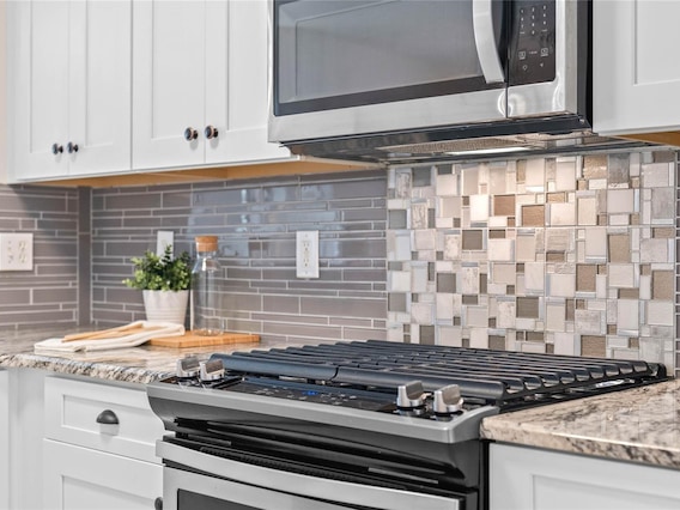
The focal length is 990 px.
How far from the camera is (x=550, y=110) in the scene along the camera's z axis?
1738 millimetres

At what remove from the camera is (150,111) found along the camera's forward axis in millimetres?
2661

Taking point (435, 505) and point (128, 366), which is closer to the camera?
point (435, 505)

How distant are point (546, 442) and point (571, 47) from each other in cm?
71

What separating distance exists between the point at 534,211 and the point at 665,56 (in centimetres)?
61

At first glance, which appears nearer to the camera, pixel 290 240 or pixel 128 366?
pixel 128 366

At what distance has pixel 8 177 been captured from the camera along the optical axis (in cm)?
318

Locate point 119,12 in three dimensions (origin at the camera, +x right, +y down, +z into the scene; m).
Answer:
(-0.62, -0.68, 2.76)

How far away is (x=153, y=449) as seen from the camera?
2195 millimetres

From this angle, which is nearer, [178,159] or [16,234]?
[178,159]

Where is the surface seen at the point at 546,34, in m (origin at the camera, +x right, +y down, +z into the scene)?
(0.37, -0.39, 1.74)

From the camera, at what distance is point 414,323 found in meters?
2.47

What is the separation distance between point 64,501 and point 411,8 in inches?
58.0

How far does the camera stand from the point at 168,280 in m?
3.03

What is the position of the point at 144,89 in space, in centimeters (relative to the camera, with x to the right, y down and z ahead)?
(-53, -45, 268)

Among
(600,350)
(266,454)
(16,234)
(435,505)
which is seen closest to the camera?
(435,505)

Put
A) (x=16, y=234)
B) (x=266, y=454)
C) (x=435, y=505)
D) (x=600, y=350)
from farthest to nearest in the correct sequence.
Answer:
(x=16, y=234) > (x=600, y=350) > (x=266, y=454) > (x=435, y=505)

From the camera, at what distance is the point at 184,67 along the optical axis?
101 inches

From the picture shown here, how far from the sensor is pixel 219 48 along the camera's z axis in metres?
2.46

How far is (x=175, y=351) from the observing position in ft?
8.48

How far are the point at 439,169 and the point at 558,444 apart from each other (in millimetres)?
1088

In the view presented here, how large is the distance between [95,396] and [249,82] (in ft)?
2.74

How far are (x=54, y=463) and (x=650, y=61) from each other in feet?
5.60
